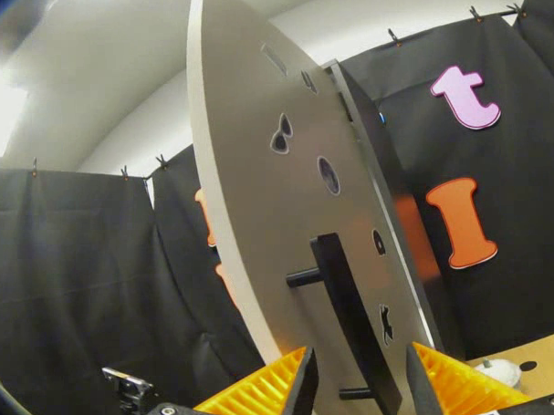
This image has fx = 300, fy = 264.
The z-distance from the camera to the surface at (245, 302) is 0.127 metres.
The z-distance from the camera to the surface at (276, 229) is 0.159 metres.
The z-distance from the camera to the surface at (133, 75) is 1.817 metres.
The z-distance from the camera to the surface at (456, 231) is 0.578 metres.
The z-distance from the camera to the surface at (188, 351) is 1.027 metres.
